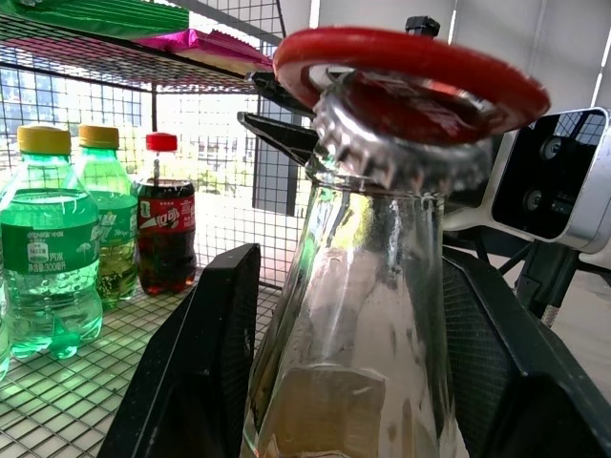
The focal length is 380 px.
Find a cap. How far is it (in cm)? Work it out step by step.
Position in the image: (36, 138)
Endpoints: (43, 154), (44, 125)
Size in the image = √((44 - 43)² + (154 - 125)²) = 29 px
Actual size ≈ 1.8 cm
Depth = focal length · actual size / size in the image = 380 · 1.8 / 29 = 23.6 cm
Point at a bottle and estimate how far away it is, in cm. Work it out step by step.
Position in the image: (50, 219)
Endpoints: (46, 126), (53, 354)
Size in the image = √((53 - 46)² + (354 - 126)²) = 228 px
Actual size ≈ 15.5 cm
Depth = focal length · actual size / size in the image = 380 · 15.5 / 228 = 25.8 cm
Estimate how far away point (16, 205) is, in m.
0.232
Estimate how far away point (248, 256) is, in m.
0.092
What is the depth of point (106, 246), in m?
0.311
